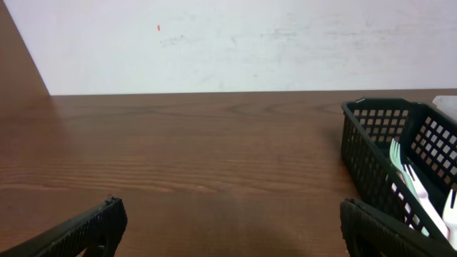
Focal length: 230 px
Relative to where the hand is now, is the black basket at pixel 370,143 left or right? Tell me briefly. Right for the black basket at pixel 370,143.
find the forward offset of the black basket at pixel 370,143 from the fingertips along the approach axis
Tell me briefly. 0.159 metres.
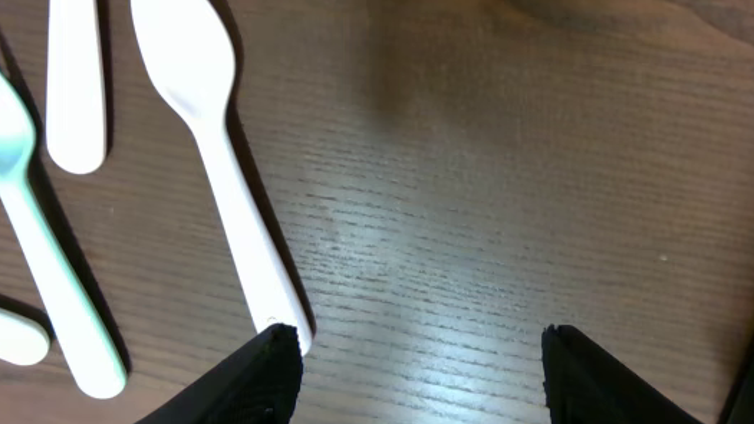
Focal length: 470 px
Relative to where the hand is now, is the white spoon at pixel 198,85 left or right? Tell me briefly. Left for the white spoon at pixel 198,85.
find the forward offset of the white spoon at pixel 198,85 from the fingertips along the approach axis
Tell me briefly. 0.099 metres.
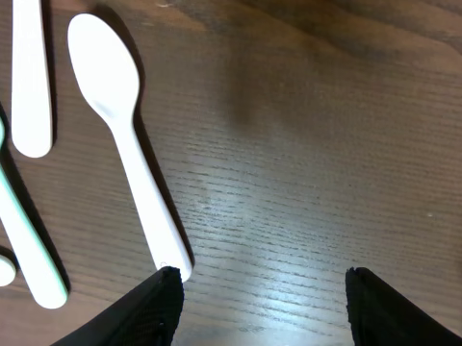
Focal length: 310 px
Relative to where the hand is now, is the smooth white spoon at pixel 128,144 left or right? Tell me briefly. Left for the smooth white spoon at pixel 128,144.
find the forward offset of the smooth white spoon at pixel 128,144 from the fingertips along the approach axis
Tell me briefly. 0.095 metres.
